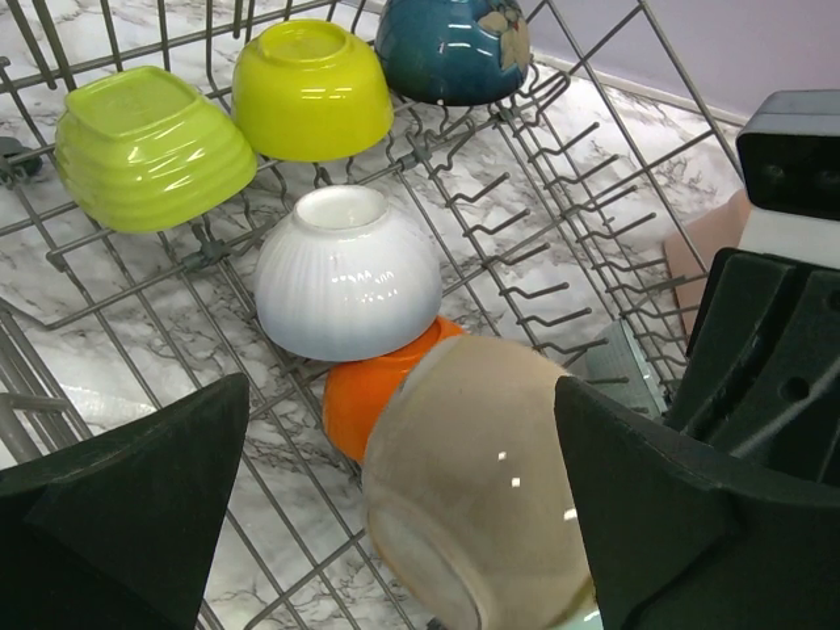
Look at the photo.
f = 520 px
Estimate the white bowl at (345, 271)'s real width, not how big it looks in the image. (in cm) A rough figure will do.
Close to 11 cm.
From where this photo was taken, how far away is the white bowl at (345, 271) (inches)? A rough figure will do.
Roughly 11 in from the viewpoint.
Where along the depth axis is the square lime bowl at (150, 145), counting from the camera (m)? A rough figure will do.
Close to 0.27 m.
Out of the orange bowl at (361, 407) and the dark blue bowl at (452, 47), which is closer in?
The orange bowl, I think.
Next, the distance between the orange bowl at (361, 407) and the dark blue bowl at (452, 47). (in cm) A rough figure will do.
It's about 25 cm.
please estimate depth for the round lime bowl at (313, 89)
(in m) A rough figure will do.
The round lime bowl at (313, 89) sits about 0.31 m away.
